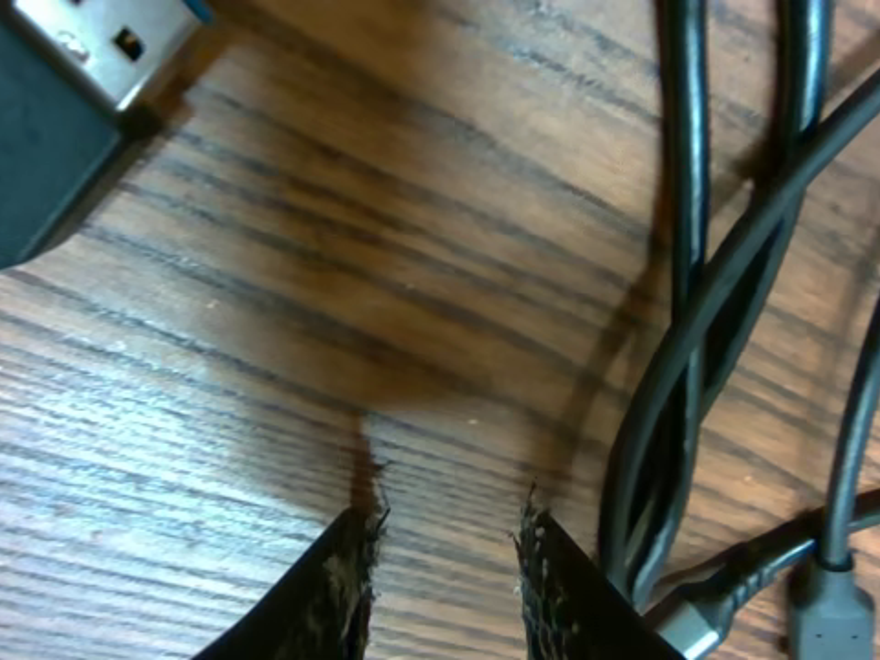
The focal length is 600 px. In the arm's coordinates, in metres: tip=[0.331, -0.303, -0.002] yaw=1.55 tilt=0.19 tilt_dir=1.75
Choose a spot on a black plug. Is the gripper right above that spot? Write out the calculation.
Black plug: pixel (831, 605)
Going straight down, the gripper lands at: (446, 522)
Offset right in the picture ≈ 0.072 m
Offset up in the picture ≈ -0.022 m
Picture right, in the arm's axes = (cos(yaw), sin(yaw)) = (cos(1.55), sin(1.55)) = (0.021, 1.000)
Picture up, in the arm's axes = (-sin(yaw), cos(yaw)) = (-1.000, 0.021)
Move = offset right * picture right + offset up * picture up = 0.072 * (0.021, 1.000) + (-0.022) * (-1.000, 0.021) = (0.024, 0.072) m
Target = tip + move = (0.331, -0.303) + (0.024, 0.072) = (0.355, -0.231) m
Distance to move = sqrt(0.024^2 + 0.072^2) = 0.076 m
Lined up (within 0.02 m)? 0.076 >= 0.02, so no
